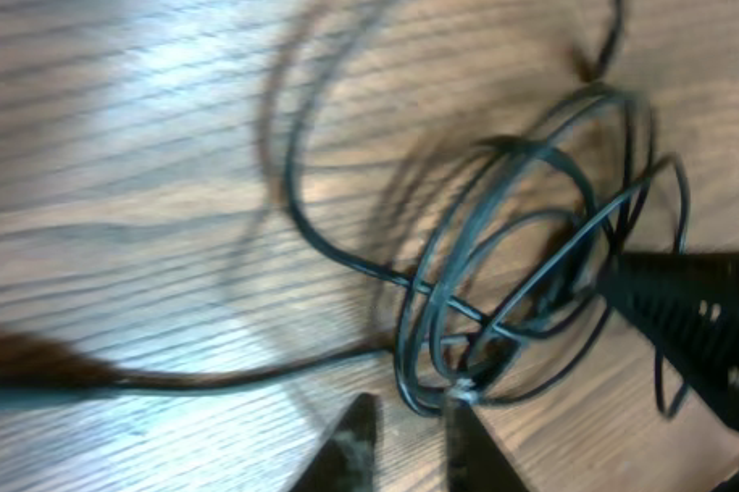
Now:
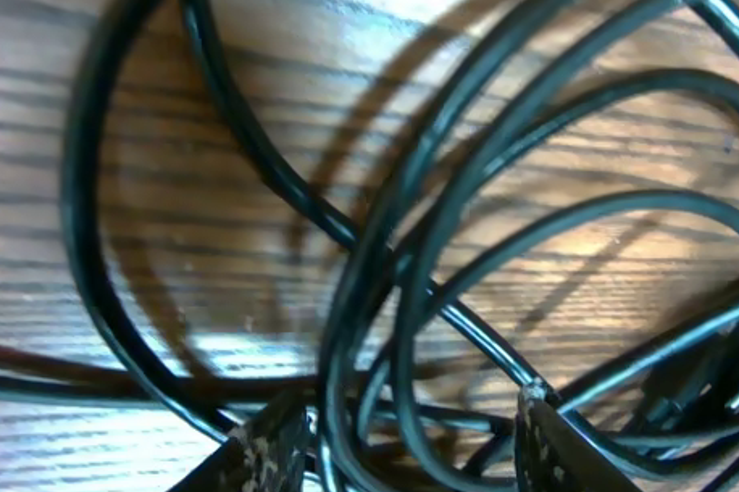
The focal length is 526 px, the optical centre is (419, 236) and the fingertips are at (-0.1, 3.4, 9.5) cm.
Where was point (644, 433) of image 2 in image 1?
[540, 321]
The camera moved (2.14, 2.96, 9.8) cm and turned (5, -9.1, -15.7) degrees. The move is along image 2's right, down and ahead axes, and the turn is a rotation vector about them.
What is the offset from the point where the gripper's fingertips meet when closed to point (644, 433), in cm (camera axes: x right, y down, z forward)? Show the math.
Match in image 1: (540, 321)
Lens distortion: small
Corrected for the turn = (540, 321) rotated by (-5, 9.1, 15.7) degrees = (598, 418)
Parallax in x = 598 - 644 = -46 px
Pixels from centre = 598 - 419 = 179 px
Depth = (focal length * move right - pixels from centre * move ahead) / parallax = (526 * 2.14 - 179 * 9.8) / (-46) = (1125.64 - 1754.2) / (-46) = -628.56 / (-46) = 13.7 cm
Right of the camera = (x - centre x) * depth / focal length = (644 - 419) * 13.7 / 526 = 5.9 cm
Down from the camera = (y - centre y) * depth / focal length = (433 - 236) * 13.7 / 526 = 5.1 cm
From the fingertips = (right, down, depth) - fingertips = (5.9, 5.1, 13.7) - (-0.1, 3.4, 9.5) = (6.0, 1.7, 4.2) cm
If I closed now, would that point be between the fingertips? no
